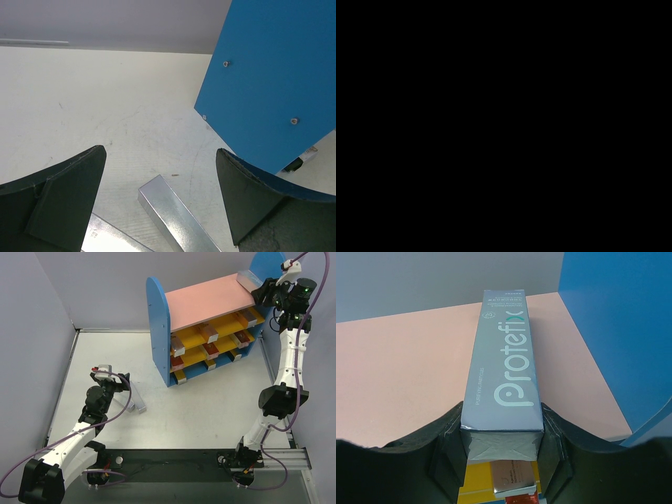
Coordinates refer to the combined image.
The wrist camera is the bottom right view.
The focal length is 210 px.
how far do I still have to push forward to be even with the silver toothpaste box seen at (504, 357)
Use centimeters. Answer: 2.4
